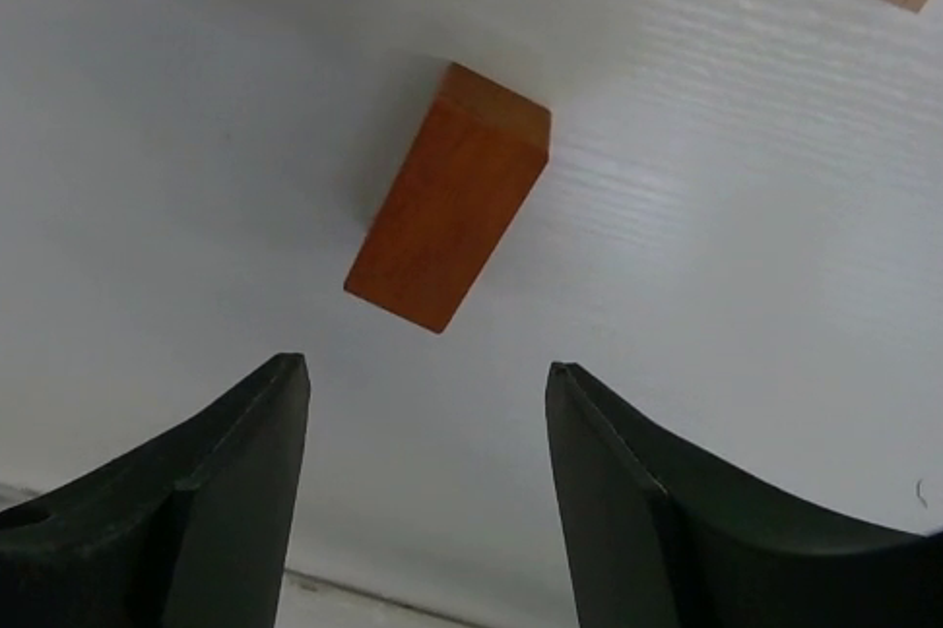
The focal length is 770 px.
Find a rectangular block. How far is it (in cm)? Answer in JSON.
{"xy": [480, 154], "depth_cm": 17.6}
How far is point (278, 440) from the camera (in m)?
0.117
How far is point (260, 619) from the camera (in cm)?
10.7
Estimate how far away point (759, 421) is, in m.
0.242
